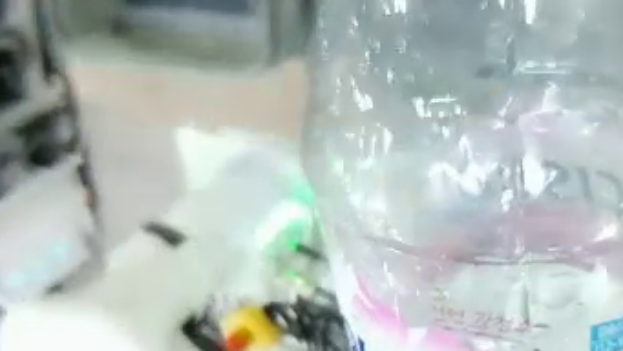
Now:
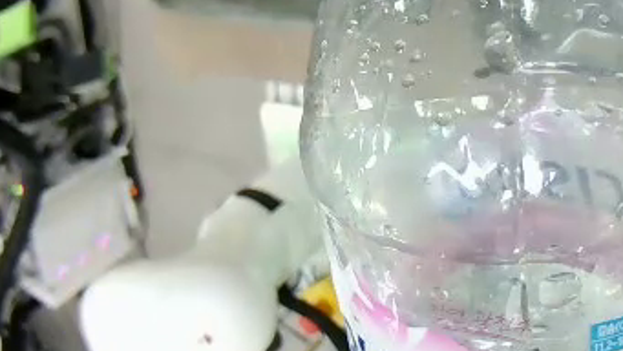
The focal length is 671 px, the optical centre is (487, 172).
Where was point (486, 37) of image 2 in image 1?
moved
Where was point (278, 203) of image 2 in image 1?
[181, 238]
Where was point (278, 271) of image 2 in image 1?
[182, 306]
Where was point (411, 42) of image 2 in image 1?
moved
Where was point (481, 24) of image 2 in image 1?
moved
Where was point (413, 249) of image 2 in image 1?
moved
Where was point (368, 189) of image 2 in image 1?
moved
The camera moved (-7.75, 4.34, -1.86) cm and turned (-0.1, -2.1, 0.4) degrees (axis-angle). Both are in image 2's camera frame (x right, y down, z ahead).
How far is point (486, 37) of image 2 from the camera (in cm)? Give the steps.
In image 1: it moved, so can't triangulate
Depth ≈ 7.5 cm
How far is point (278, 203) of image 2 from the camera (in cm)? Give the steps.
In image 1: (181, 238)
Lens distortion: too large to triangulate
Depth ≈ 71.6 cm
